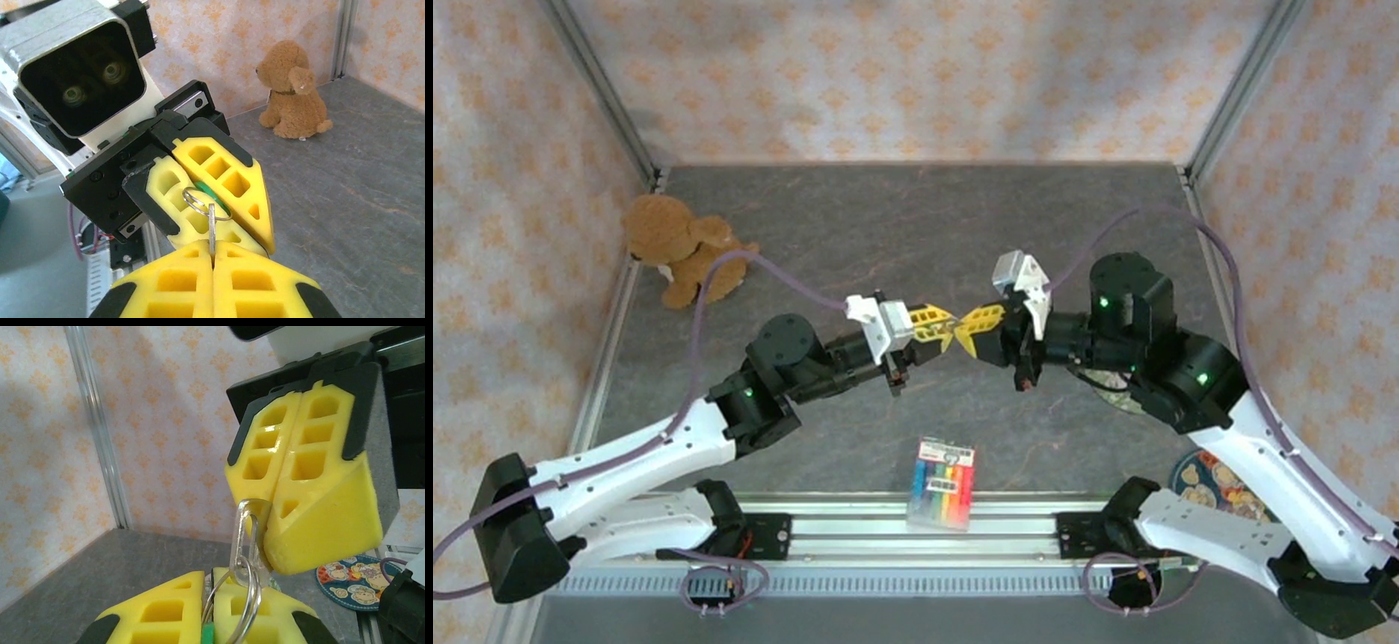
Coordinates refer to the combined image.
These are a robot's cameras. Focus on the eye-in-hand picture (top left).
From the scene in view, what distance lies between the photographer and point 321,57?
2.799 feet

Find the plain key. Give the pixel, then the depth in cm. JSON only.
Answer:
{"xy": [212, 228], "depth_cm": 8.7}

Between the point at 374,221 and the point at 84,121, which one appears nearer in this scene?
the point at 84,121

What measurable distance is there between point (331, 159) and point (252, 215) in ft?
1.79

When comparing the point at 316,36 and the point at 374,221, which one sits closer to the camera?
the point at 374,221

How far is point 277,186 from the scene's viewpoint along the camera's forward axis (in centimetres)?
56.6

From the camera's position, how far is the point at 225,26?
69.4 centimetres

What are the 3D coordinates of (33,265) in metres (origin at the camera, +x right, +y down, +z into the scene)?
(-0.373, 0.224, 0.529)

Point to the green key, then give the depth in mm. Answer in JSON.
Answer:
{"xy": [213, 195], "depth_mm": 116}

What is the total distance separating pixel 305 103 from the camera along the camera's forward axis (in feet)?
2.00

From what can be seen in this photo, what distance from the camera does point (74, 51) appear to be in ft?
0.31

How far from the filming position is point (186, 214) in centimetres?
11.1

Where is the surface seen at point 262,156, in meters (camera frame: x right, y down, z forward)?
(0.117, 0.000, 0.642)

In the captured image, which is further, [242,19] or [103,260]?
[242,19]

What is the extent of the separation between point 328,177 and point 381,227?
13.8 cm

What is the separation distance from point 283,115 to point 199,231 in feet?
1.91

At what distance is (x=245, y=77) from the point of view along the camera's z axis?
31.75 inches

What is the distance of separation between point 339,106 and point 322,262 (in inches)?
18.51

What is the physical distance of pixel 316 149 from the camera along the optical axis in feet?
2.05
